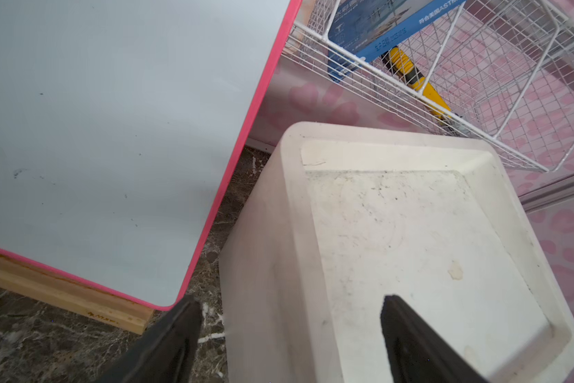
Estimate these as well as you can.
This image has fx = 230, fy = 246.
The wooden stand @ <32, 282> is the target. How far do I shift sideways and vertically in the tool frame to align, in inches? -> 10.1 left / 4.0 down
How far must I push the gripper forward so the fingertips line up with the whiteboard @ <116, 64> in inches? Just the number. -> 3.7
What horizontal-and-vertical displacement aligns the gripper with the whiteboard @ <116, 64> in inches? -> 4.3 left / 3.2 up
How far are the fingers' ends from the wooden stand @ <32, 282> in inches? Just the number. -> 11.5
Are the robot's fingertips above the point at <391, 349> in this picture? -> yes
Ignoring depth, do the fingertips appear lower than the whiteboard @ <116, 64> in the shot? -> yes
